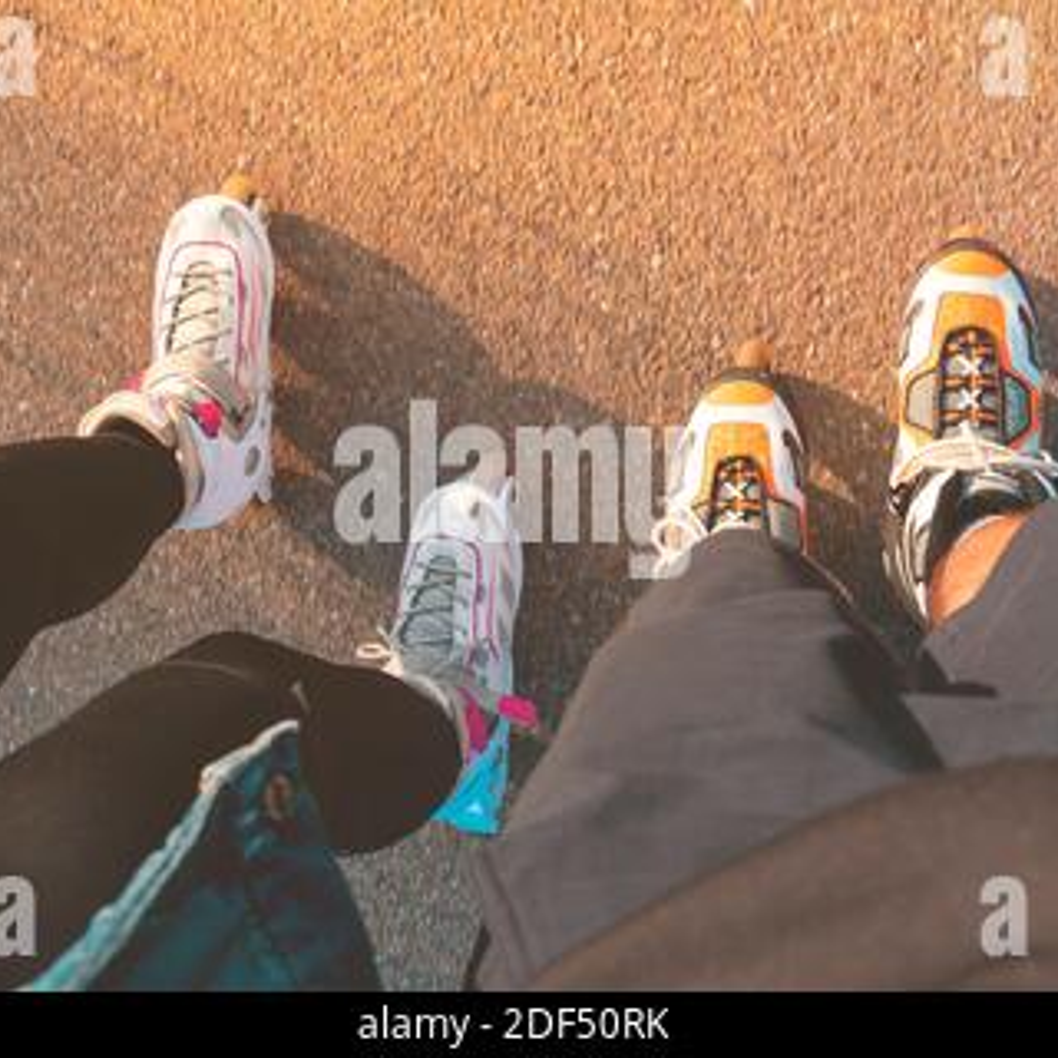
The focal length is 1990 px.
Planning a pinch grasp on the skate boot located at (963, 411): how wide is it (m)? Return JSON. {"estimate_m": 0.11}
